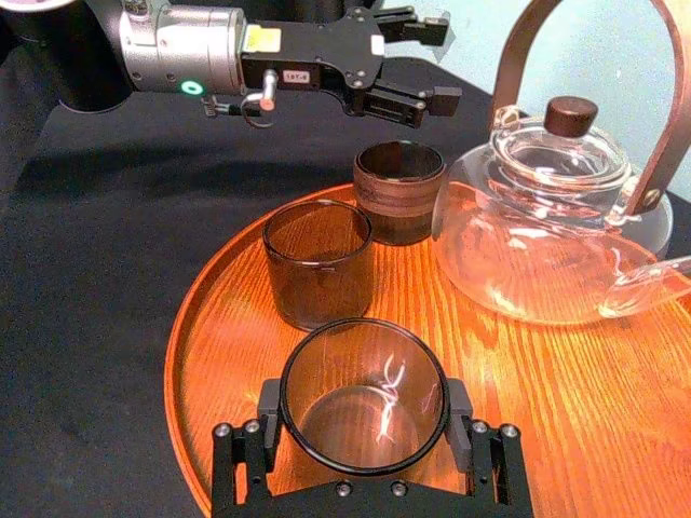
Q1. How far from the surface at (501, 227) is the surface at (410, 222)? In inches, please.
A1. I get 3.4 in.

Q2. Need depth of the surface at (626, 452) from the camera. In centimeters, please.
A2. Looks like 20.7 cm.

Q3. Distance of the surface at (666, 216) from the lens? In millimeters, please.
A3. I'd say 229 mm.

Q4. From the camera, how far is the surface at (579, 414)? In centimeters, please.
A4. 22.3 cm or so.

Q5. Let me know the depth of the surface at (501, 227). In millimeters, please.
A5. It's 251 mm away.

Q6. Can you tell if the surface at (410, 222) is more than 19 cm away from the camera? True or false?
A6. true

